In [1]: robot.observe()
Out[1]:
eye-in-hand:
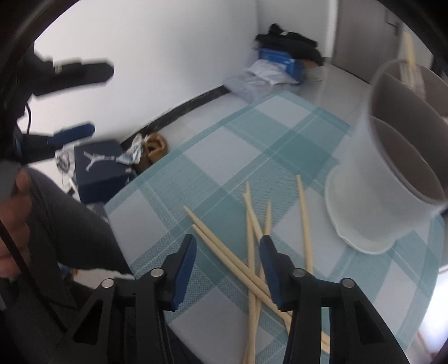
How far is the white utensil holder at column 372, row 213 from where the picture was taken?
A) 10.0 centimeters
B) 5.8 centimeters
A) 10.0 centimeters
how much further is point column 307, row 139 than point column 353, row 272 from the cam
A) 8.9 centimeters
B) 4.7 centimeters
A) 8.9 centimeters
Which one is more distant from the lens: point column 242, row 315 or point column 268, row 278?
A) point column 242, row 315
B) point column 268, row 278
A) point column 242, row 315
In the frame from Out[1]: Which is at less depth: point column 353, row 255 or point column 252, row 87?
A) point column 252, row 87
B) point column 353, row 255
B) point column 353, row 255
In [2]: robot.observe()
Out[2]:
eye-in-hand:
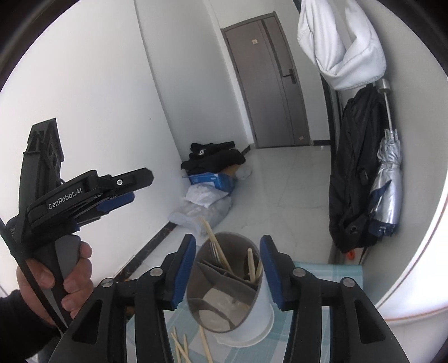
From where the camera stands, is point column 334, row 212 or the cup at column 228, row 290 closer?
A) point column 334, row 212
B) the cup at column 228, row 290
B) the cup at column 228, row 290
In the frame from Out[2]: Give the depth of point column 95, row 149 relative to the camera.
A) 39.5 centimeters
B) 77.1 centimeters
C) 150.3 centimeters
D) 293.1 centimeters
B) 77.1 centimeters
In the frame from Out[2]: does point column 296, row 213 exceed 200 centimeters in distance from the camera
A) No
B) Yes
A) No
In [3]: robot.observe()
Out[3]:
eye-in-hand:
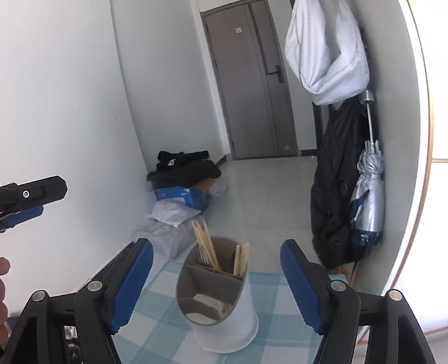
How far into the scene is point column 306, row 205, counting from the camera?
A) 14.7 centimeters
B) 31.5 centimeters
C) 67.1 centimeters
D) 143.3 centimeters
D) 143.3 centimeters
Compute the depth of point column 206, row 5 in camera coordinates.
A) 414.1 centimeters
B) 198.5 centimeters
B) 198.5 centimeters
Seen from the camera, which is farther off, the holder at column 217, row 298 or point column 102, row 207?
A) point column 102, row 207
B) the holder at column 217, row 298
A) point column 102, row 207
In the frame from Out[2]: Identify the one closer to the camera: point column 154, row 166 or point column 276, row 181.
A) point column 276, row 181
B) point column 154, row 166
B) point column 154, row 166
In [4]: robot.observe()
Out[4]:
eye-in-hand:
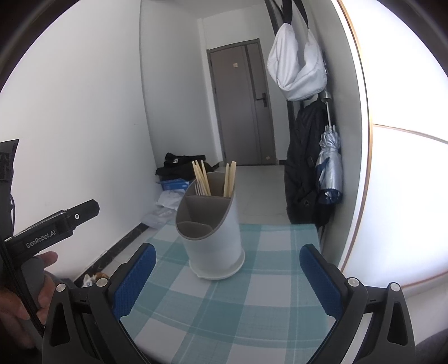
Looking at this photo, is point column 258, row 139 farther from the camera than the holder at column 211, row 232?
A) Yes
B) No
A) Yes
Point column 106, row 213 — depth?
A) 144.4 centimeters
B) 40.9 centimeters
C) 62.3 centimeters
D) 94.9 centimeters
D) 94.9 centimeters
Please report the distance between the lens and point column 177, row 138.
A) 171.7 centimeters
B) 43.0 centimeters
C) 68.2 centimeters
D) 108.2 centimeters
A) 171.7 centimeters
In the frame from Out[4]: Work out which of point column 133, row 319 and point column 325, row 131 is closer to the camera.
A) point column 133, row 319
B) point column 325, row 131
A) point column 133, row 319
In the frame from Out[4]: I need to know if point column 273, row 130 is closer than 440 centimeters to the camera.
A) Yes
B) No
A) Yes
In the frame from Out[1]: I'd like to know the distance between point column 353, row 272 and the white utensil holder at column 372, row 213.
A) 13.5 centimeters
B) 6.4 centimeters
B) 6.4 centimeters
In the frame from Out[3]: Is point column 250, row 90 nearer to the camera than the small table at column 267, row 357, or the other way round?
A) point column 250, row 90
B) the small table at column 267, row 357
B) the small table at column 267, row 357
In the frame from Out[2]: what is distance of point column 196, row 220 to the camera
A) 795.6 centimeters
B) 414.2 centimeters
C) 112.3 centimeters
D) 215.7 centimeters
C) 112.3 centimeters
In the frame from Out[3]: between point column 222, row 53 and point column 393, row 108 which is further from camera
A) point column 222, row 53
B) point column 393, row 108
A) point column 222, row 53
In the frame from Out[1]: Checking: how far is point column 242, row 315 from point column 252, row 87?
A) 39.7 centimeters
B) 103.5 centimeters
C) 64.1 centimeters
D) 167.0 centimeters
B) 103.5 centimeters
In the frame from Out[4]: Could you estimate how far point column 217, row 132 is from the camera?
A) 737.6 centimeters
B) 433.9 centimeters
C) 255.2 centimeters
C) 255.2 centimeters
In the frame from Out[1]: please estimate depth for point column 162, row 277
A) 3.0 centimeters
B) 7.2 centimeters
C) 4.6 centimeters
B) 7.2 centimeters
